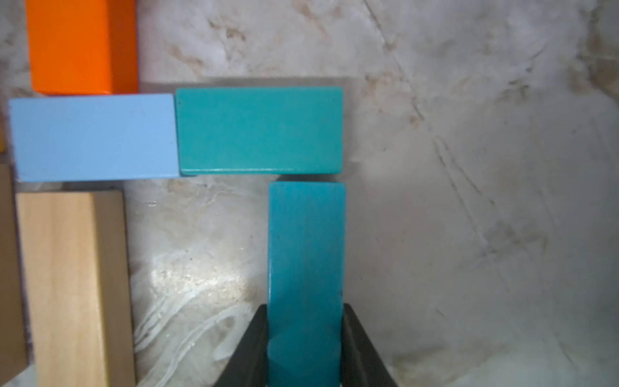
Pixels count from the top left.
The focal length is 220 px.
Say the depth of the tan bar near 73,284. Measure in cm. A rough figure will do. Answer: 8 cm
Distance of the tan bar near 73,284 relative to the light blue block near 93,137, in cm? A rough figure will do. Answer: 5 cm
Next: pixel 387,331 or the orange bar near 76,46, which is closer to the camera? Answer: the orange bar near 76,46
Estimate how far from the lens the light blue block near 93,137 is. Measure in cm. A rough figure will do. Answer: 8 cm
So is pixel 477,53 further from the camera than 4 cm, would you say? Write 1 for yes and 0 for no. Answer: 1
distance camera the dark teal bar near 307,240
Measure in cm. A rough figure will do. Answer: 8 cm
